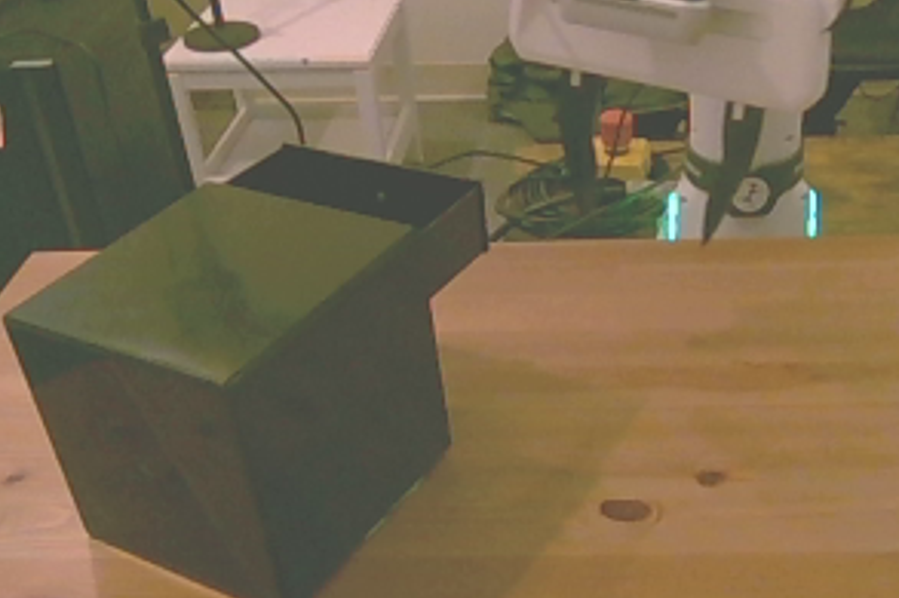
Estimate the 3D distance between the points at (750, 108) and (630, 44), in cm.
8.2
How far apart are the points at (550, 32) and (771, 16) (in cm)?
14.4
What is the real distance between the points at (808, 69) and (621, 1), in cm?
12.2
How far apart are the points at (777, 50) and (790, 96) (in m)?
0.027
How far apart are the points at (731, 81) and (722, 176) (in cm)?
6.1
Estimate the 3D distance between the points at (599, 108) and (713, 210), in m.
0.101
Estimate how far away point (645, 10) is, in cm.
71.5
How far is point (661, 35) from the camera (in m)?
0.713
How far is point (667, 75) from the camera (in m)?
0.721
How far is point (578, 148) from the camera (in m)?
0.778
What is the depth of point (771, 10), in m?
0.676
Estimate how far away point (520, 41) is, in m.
0.759
